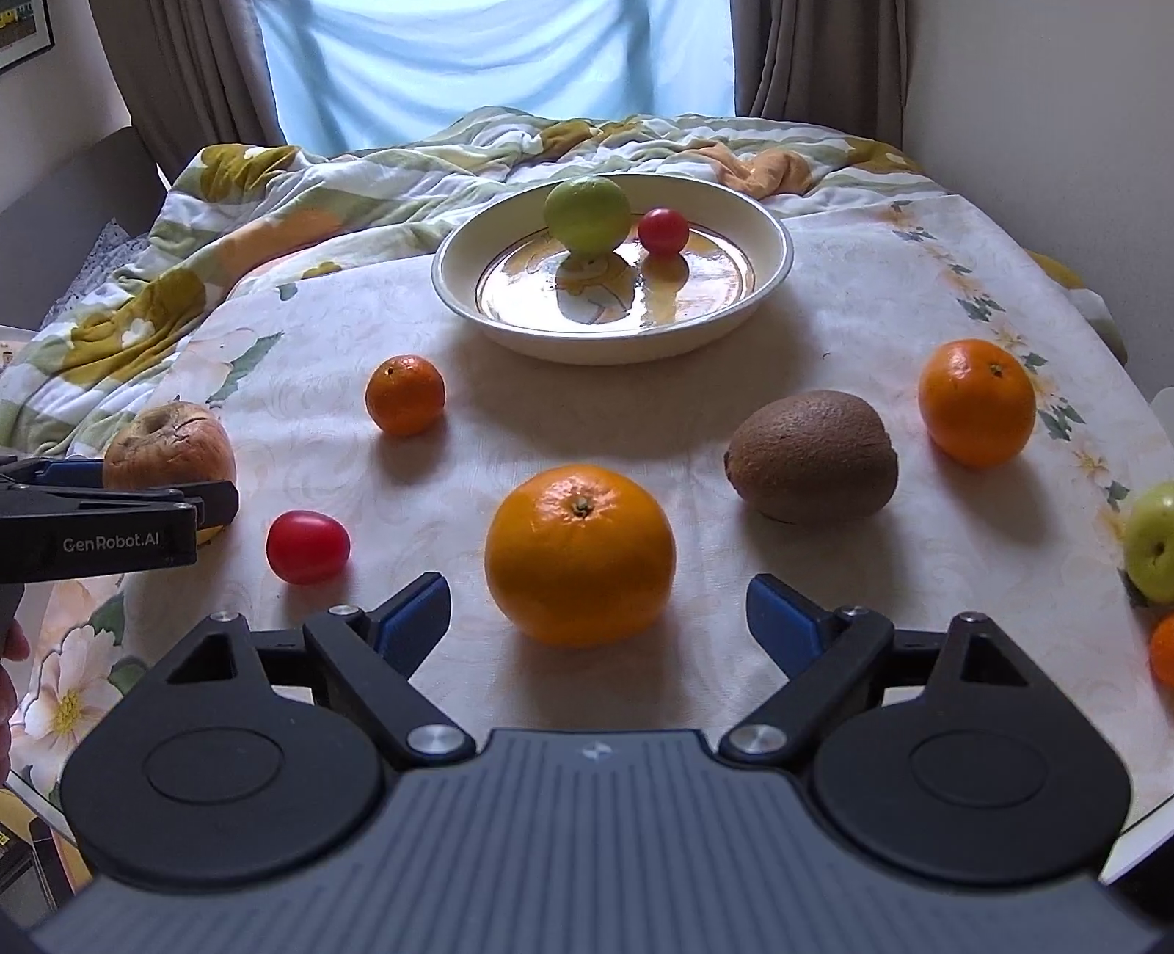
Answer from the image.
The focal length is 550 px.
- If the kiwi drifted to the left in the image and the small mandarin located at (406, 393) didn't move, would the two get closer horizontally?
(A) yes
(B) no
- A
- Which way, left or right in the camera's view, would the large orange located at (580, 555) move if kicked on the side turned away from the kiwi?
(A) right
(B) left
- A
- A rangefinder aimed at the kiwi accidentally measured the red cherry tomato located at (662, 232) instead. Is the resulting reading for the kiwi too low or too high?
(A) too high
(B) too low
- A
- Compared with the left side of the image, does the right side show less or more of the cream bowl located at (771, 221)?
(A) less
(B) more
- B
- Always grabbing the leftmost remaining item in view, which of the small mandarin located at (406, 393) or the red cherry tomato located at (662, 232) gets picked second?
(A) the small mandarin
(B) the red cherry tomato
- B
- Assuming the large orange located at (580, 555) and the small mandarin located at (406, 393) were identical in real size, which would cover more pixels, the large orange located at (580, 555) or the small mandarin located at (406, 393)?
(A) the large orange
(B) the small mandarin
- A
